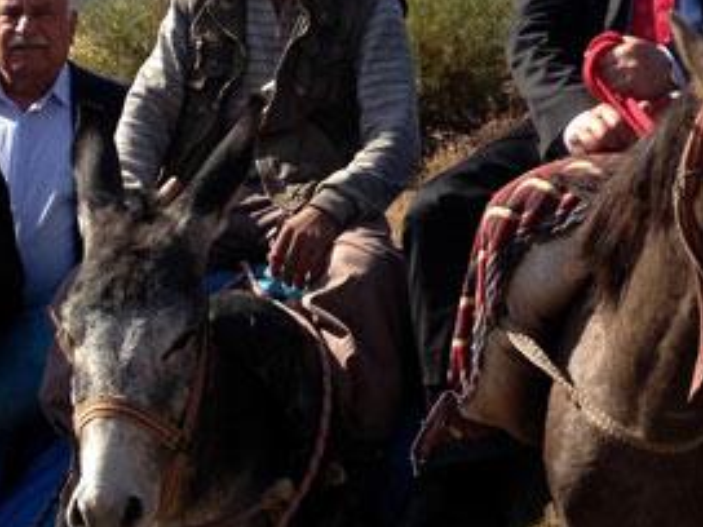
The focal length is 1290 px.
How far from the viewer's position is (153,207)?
3515mm

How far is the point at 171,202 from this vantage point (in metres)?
3.54

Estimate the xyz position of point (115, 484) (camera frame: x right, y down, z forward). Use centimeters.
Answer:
(-56, 52, 310)

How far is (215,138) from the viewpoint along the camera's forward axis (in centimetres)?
440

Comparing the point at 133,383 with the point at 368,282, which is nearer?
the point at 133,383

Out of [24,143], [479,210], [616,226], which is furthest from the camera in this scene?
[24,143]

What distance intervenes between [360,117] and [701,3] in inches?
45.8

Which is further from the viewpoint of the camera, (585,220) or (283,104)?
(283,104)

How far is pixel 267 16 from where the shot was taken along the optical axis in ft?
14.3

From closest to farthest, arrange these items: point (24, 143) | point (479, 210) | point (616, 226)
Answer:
point (616, 226), point (479, 210), point (24, 143)

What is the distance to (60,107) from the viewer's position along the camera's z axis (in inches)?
191

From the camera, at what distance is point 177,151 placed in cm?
449

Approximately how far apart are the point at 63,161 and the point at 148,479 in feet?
6.20

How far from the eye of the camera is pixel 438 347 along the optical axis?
384cm

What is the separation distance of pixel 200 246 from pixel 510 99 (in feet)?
56.5

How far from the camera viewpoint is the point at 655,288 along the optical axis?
10.4 feet

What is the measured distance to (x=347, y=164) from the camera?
439 cm

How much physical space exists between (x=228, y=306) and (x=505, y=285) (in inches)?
36.7

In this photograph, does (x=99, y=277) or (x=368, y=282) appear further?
(x=368, y=282)

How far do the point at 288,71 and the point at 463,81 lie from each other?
16555 mm

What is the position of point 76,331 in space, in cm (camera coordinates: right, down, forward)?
(-70, 17, 329)

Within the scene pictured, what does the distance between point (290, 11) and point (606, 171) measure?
1.32 m

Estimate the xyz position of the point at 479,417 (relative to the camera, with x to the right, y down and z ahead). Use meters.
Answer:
(0.36, 0.43, 3.71)
